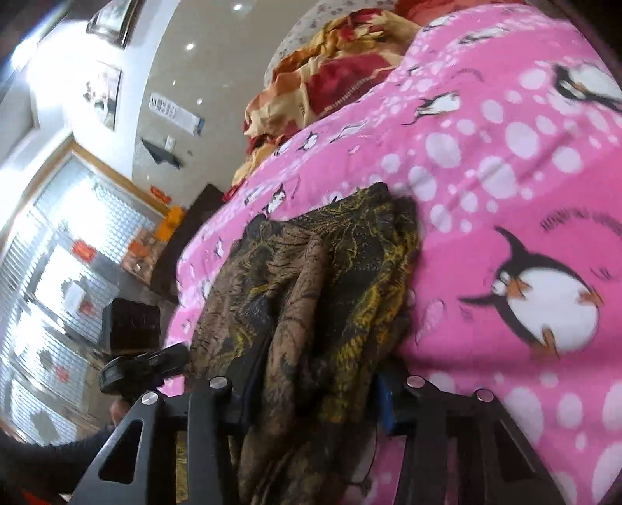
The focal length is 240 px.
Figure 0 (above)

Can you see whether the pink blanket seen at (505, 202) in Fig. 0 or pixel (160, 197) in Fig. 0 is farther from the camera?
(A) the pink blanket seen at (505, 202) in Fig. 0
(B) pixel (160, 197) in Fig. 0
B
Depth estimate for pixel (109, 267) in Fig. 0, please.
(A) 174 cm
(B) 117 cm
A
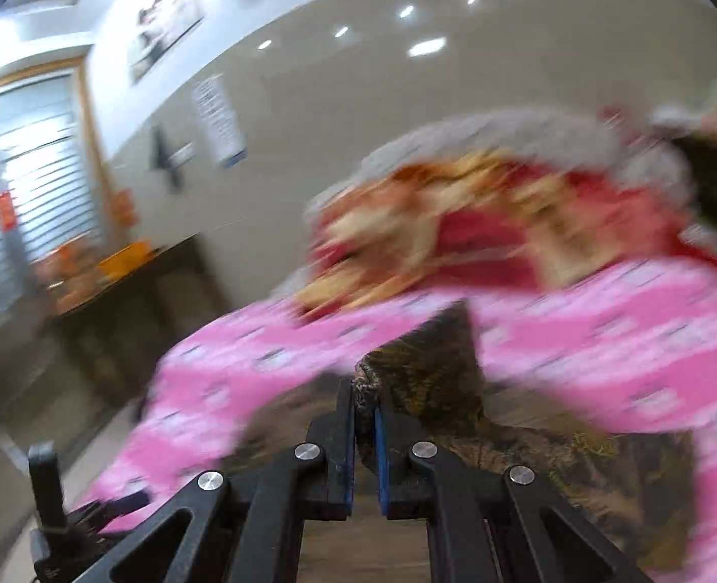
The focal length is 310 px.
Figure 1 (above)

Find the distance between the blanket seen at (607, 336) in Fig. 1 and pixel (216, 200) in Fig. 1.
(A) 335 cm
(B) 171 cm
B
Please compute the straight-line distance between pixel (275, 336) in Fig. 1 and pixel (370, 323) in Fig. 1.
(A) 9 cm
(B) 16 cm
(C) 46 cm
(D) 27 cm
B
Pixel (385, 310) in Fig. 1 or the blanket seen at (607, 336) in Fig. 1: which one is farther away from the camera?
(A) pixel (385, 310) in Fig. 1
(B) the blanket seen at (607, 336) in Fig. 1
A
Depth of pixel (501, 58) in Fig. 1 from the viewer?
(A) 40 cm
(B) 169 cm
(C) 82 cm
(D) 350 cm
C
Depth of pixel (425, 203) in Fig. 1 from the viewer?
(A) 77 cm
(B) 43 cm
A
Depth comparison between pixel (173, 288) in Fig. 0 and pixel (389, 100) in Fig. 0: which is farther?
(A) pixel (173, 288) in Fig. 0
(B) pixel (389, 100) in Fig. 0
A
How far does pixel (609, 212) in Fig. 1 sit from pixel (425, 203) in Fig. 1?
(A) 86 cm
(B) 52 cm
B
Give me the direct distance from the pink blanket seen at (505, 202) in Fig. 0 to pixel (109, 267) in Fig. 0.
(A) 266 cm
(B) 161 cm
A
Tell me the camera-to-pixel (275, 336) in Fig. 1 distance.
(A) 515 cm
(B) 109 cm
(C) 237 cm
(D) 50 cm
D
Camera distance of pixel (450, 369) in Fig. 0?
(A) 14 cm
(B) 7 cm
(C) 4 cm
B
